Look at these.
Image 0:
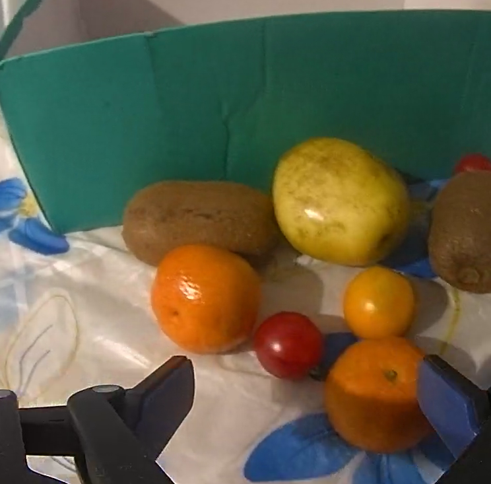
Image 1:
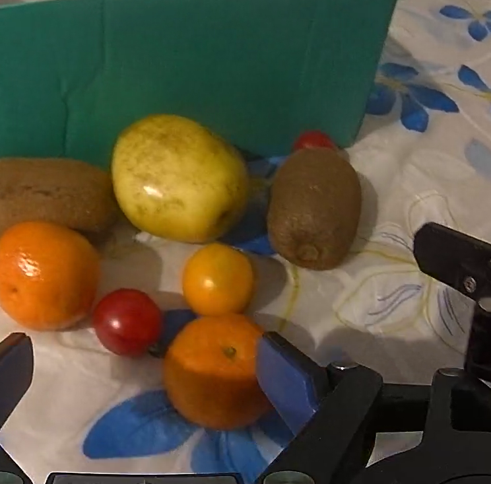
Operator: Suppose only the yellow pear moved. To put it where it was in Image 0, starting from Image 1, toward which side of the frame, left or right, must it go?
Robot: right
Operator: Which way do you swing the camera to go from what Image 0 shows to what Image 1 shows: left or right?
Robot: right
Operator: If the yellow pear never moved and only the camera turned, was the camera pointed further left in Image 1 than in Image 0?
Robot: no
